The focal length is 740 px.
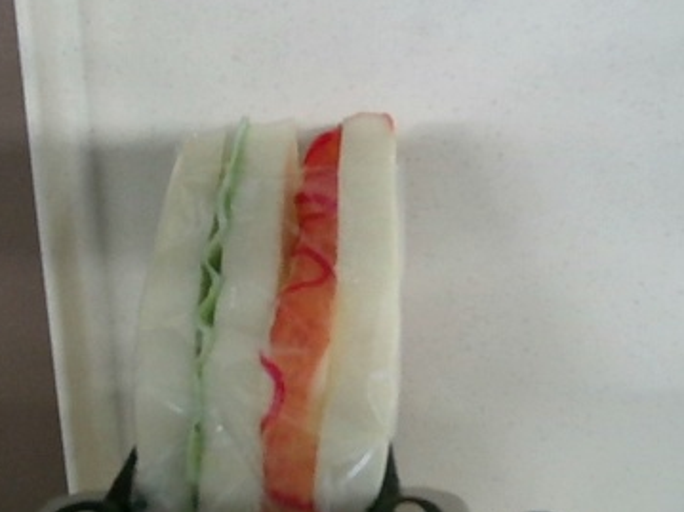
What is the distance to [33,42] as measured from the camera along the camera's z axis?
17.4cm

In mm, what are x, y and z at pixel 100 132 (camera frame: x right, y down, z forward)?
(-61, -31, 186)

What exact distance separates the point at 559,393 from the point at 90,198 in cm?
13.1

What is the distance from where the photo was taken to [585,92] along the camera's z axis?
174mm

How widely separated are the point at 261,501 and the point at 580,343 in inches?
4.00

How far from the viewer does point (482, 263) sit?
186mm

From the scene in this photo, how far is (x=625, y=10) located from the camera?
0.555 ft

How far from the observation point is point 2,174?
0.192 m

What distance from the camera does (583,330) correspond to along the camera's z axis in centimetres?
18.8

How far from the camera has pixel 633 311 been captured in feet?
0.611

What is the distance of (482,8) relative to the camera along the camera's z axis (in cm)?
17.1

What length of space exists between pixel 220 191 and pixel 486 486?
11.3 cm

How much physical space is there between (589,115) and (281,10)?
7.9 cm

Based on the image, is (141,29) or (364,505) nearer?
(364,505)

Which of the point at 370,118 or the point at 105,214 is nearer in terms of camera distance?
the point at 370,118

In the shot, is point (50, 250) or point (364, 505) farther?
point (50, 250)

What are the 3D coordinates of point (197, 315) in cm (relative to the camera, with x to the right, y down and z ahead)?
(-2.6, 1.0, 13.4)

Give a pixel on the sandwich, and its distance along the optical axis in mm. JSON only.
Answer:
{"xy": [267, 356], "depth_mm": 129}
